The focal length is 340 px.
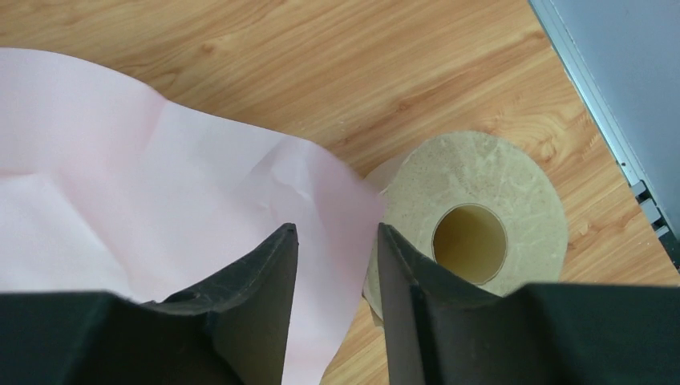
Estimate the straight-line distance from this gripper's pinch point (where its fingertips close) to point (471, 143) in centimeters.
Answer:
8.8

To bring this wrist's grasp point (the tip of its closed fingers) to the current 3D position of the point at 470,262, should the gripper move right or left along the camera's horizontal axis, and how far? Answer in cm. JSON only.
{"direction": "right", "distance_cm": 7.7}

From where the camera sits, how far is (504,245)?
0.564 feet

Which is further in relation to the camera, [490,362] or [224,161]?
[224,161]

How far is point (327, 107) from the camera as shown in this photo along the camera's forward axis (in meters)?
0.271

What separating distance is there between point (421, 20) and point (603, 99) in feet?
0.609

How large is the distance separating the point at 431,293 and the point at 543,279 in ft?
0.434

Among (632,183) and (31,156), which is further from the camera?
(632,183)

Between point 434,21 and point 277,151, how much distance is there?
0.563ft

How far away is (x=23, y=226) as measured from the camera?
0.240 meters

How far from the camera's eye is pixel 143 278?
242mm

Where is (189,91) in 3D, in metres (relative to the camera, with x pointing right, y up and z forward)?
(-0.111, 0.075, 0.260)

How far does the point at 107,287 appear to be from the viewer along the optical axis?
243 millimetres

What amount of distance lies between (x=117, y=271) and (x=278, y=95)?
174 mm

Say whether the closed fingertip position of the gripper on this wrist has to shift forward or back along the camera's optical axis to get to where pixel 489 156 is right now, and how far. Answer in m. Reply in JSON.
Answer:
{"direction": "forward", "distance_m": 0.023}

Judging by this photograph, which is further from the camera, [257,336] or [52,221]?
[52,221]

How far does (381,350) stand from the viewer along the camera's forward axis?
0.267 metres

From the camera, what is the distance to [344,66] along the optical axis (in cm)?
27.5

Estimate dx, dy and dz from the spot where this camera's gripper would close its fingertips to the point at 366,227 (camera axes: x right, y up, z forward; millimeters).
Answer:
(21, -1, 29)

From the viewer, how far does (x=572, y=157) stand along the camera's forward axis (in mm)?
294

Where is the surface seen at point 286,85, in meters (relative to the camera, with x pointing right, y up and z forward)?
(-0.039, 0.082, 0.269)

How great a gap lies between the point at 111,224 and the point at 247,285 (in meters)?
0.212

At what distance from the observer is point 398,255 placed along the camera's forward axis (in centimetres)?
10.3

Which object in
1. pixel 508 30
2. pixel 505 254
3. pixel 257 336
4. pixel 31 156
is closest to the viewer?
pixel 257 336

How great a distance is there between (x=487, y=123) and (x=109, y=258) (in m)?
0.310

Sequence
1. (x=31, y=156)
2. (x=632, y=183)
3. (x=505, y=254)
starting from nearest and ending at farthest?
(x=505, y=254) → (x=31, y=156) → (x=632, y=183)

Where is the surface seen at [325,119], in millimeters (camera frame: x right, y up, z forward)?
(-9, 56, 271)
